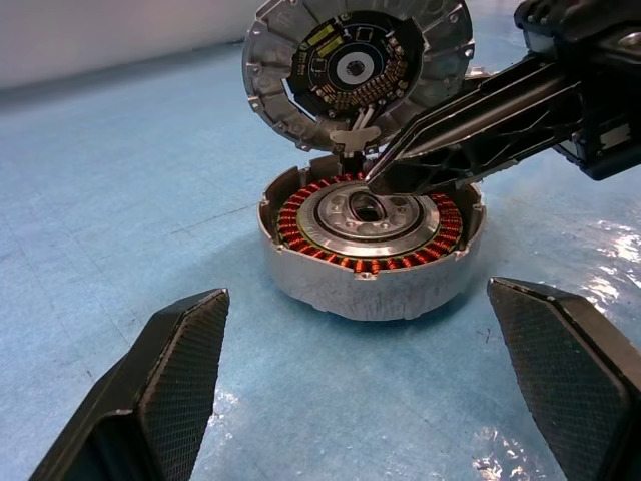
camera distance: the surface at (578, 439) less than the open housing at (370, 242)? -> Yes.
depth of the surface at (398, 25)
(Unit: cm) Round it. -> 16cm.
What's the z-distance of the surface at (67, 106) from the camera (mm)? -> 345mm.
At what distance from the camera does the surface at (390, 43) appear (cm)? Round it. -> 16cm.
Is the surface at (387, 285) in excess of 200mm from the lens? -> No.
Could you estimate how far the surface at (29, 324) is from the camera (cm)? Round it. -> 16cm.
